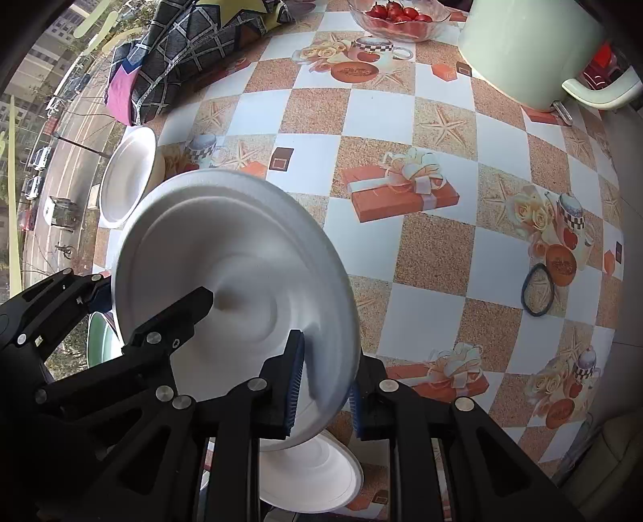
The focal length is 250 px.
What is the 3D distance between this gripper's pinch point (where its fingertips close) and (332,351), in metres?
0.040

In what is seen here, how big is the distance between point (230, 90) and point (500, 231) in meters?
0.336

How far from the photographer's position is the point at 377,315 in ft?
0.642

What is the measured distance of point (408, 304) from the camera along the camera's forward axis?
7.52 inches

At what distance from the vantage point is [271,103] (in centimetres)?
21.7

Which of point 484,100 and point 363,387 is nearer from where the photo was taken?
point 363,387

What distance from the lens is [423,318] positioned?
18.8 centimetres

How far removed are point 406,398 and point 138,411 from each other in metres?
0.089

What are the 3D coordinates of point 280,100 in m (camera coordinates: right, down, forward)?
(-0.046, -0.184, 0.215)

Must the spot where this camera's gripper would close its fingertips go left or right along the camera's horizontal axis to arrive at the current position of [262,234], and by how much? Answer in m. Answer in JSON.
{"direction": "left", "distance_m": 0.031}

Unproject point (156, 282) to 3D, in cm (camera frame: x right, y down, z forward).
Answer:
(-9.7, 0.5, 12.1)

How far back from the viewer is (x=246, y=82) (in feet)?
0.739

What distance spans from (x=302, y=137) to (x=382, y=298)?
0.537ft

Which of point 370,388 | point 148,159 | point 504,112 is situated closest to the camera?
point 370,388

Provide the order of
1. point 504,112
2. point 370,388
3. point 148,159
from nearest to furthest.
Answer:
1. point 370,388
2. point 504,112
3. point 148,159

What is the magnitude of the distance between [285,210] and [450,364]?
0.187 m

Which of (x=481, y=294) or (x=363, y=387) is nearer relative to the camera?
(x=363, y=387)

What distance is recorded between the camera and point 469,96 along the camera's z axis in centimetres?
17.6

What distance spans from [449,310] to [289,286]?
0.448 feet

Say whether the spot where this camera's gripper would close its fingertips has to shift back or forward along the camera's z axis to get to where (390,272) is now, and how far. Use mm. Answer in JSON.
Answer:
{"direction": "forward", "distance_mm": 65}

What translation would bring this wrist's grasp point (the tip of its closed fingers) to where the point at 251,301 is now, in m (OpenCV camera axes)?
(-0.041, -0.021, 0.003)

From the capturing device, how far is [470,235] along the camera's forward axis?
0.594 feet

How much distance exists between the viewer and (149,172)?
195mm

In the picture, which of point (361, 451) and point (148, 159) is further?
point (148, 159)

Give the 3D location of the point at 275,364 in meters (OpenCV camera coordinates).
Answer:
(-0.019, 0.035, 0.090)

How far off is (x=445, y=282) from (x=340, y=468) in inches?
7.86

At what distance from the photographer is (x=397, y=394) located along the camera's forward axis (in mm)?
72
